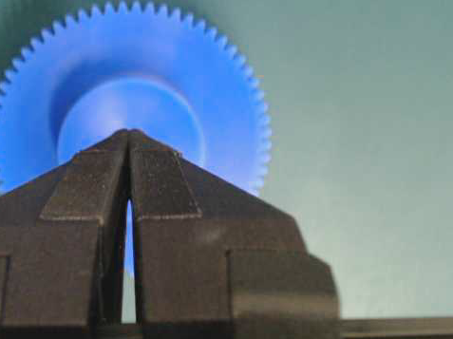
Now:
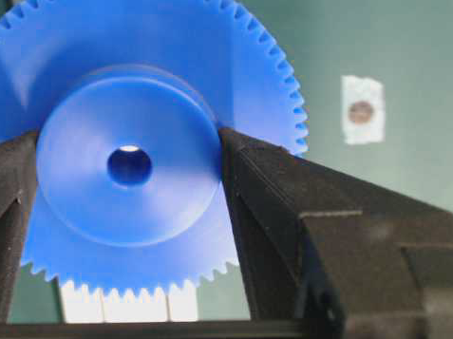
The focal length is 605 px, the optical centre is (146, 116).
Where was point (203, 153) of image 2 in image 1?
moved
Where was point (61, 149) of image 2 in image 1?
out of view
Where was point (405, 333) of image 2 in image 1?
on the gripper
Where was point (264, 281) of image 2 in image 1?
on the gripper
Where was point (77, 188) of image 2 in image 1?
out of view
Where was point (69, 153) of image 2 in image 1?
out of view
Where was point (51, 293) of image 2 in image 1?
out of view
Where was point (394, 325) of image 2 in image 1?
on the gripper
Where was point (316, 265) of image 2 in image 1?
on the gripper
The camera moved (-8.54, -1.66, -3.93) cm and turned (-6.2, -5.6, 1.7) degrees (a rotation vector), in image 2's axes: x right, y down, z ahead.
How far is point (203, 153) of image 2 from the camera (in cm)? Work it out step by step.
Same point in image 1: it moved, so can't triangulate
Depth ≈ 15.1 cm
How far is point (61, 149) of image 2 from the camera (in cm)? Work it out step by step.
Same point in image 1: out of view, so can't triangulate
Depth ≈ 15.1 cm
